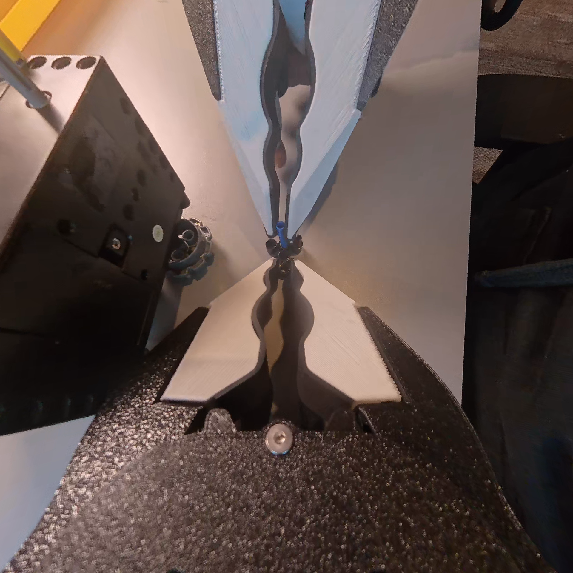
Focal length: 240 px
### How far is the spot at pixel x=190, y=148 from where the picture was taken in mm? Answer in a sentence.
The distance between the lens and the spot at pixel x=190, y=148 is 178 mm.

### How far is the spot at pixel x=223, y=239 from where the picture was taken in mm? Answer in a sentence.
The distance between the lens and the spot at pixel x=223, y=239 is 160 mm.

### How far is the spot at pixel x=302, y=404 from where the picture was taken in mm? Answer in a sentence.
The distance between the lens and the spot at pixel x=302, y=404 is 135 mm.

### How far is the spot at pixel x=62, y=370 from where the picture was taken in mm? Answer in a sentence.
The distance between the lens and the spot at pixel x=62, y=370 is 68 mm.

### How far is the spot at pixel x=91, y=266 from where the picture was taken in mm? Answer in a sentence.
The distance between the lens and the spot at pixel x=91, y=266 is 75 mm.

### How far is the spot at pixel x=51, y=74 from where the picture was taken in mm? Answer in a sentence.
The distance between the lens and the spot at pixel x=51, y=74 is 71 mm.

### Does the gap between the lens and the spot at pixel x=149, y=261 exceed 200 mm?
nope

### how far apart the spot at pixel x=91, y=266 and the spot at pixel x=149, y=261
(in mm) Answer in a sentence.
A straight line from the spot at pixel x=91, y=266 to the spot at pixel x=149, y=261 would be 28 mm long.

